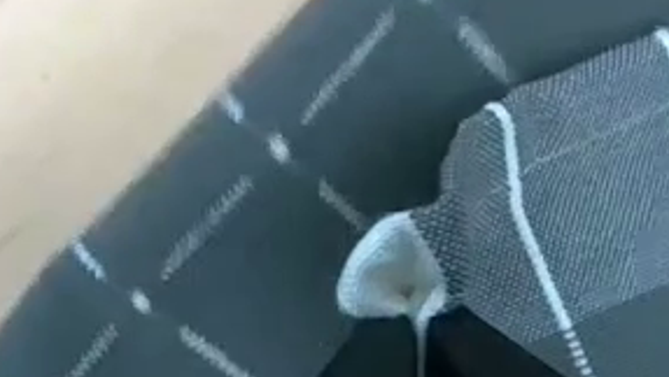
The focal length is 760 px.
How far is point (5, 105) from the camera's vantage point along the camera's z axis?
0.419 ft

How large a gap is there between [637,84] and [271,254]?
2.60 inches

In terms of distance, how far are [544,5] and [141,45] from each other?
68mm

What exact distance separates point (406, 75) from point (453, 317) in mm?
47

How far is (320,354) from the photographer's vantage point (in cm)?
12.5

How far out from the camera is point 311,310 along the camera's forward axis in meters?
0.125

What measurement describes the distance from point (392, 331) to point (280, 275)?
0.126ft

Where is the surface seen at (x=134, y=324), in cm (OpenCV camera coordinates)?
(-3.3, 2.3, 12.5)

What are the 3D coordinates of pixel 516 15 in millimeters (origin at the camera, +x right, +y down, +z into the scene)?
(30, -29, 126)

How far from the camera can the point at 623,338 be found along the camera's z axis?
0.124 meters

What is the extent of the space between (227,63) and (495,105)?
45mm

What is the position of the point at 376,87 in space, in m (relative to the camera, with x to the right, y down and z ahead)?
(0.007, -0.017, 0.126)

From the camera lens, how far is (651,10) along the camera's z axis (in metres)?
0.127

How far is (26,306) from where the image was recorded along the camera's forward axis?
126mm

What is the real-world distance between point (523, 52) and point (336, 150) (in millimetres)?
35

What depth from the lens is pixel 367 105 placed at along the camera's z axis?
126 millimetres

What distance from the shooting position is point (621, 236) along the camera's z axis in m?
0.124

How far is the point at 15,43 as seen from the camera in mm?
128
